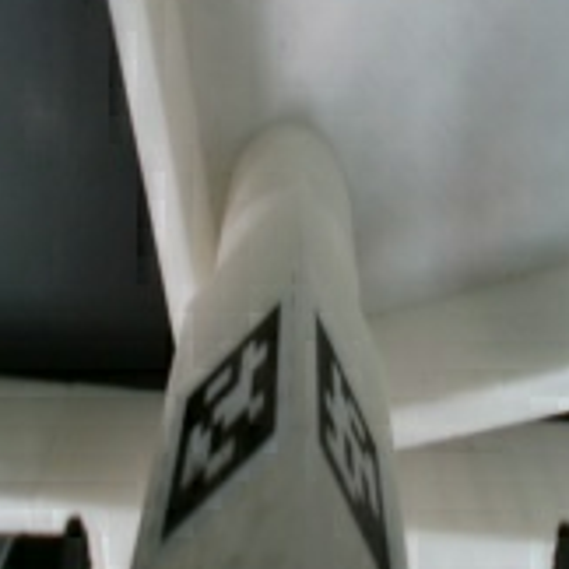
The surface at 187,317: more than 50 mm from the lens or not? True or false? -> true
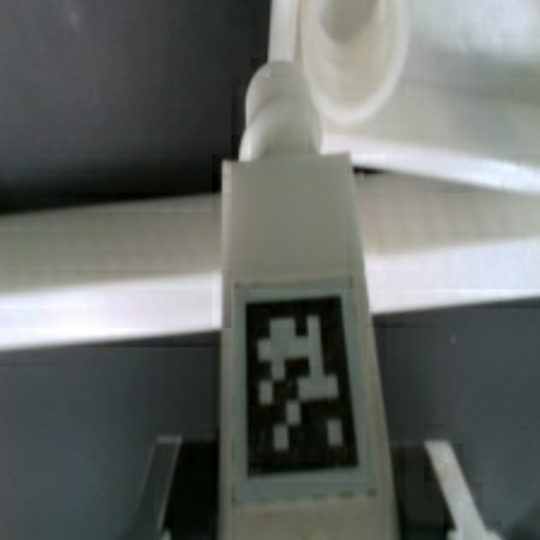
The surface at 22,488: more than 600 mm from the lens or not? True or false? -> false
